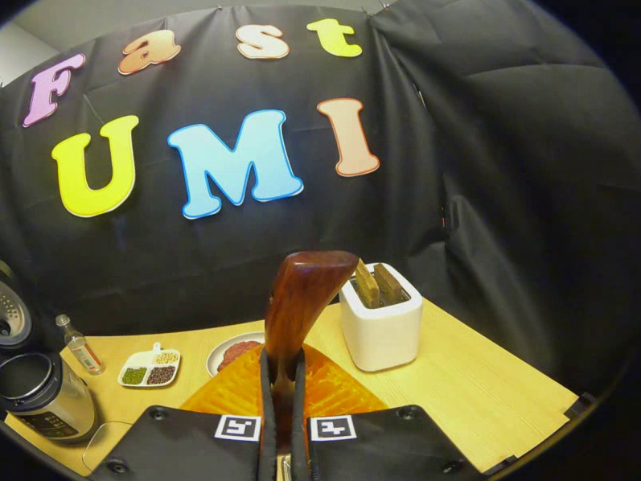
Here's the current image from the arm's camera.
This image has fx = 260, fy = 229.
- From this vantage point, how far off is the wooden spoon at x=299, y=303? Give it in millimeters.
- 100 millimeters.
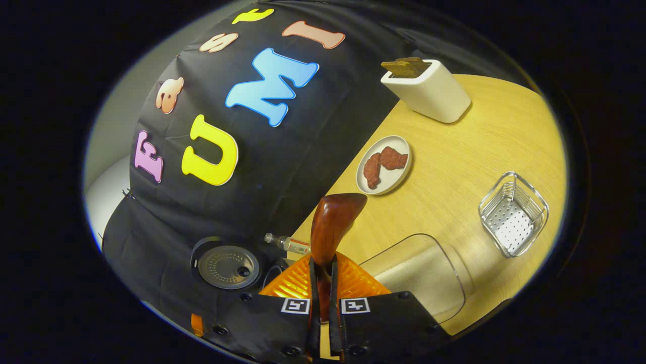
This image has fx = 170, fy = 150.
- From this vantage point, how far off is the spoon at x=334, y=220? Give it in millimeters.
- 98 millimeters.
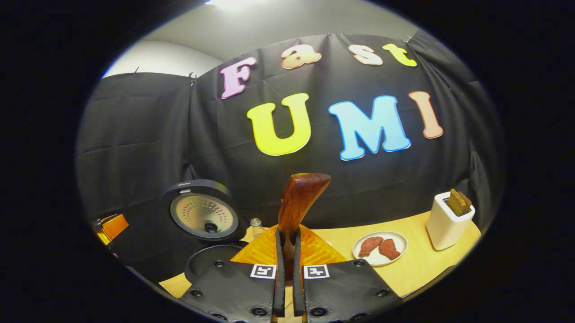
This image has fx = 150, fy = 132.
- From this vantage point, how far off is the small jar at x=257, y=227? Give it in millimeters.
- 570 millimeters.
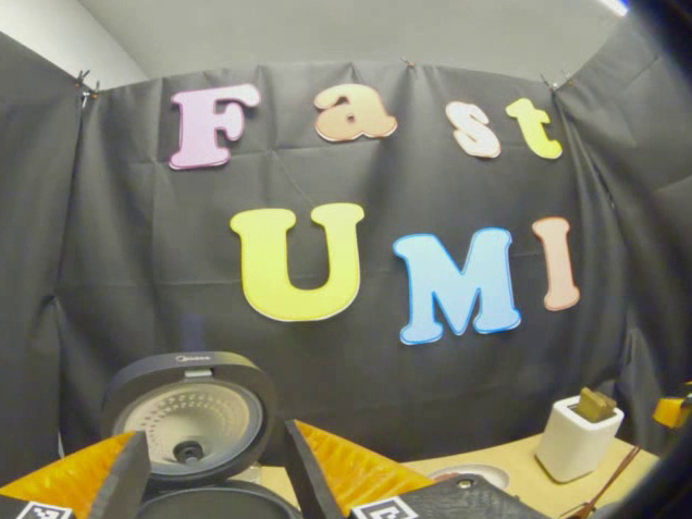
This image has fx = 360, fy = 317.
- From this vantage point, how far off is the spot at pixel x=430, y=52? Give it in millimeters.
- 2306 millimeters.
